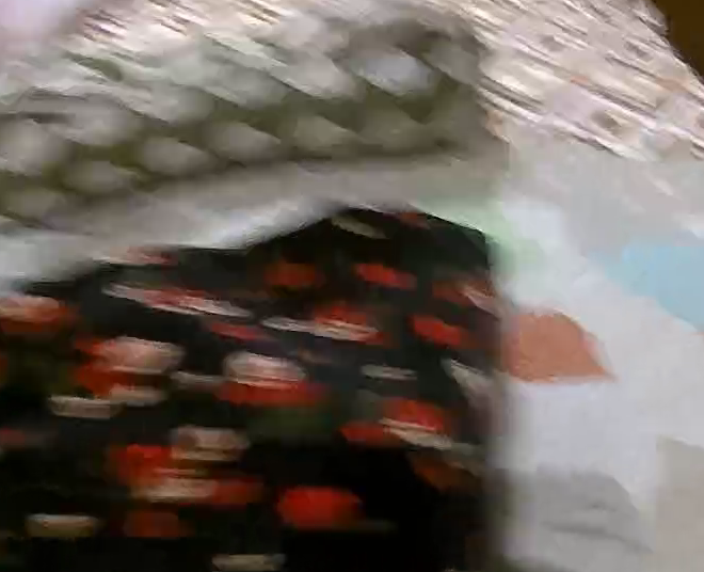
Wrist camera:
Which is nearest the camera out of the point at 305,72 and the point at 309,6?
point at 305,72

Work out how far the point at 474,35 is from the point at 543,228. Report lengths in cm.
16.2

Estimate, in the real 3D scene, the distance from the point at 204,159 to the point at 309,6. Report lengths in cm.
62.3

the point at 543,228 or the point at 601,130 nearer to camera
point at 543,228

